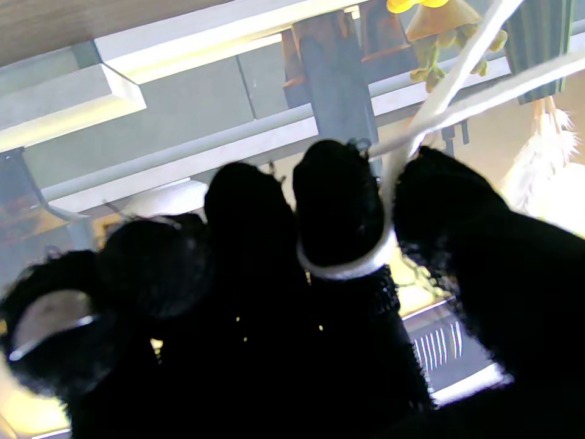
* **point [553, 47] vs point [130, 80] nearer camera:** Point [130, 80].
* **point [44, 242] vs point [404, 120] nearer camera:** Point [44, 242].
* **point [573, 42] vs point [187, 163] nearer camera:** Point [187, 163].
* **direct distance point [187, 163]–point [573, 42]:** 57.9 centimetres.
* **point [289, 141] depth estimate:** 46.4 centimetres.
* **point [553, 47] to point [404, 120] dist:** 23.8 centimetres.
